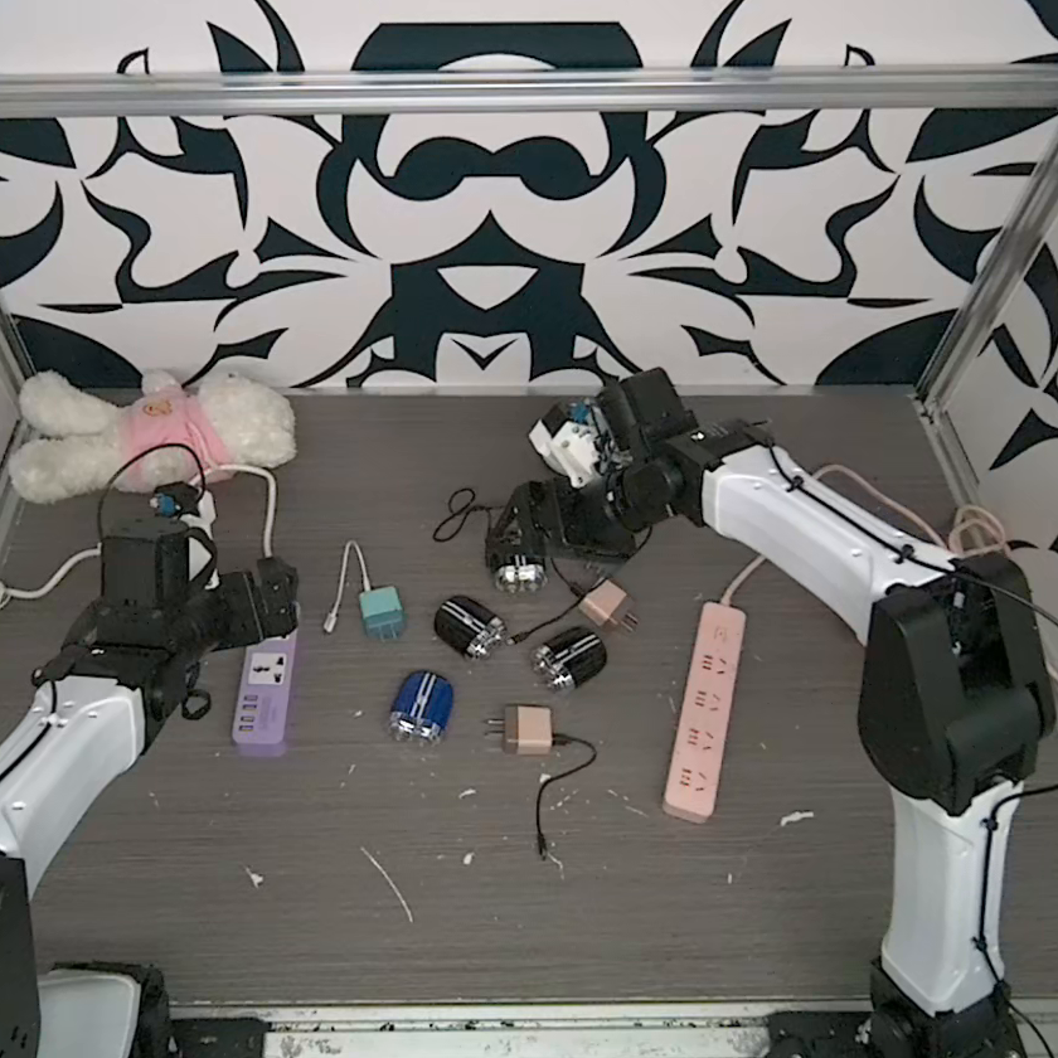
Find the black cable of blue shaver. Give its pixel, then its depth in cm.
(561, 737), 91.7 cm
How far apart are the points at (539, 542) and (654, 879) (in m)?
0.322
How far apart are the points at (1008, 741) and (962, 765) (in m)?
0.041
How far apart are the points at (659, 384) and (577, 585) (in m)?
0.297
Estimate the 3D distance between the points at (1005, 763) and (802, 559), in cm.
16.2
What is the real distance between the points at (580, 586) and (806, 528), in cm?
40.9
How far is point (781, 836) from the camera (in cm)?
87.5
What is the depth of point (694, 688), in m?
0.939
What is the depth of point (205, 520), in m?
0.817
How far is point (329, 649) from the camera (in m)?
0.984
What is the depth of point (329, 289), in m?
1.146
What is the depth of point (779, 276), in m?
1.139
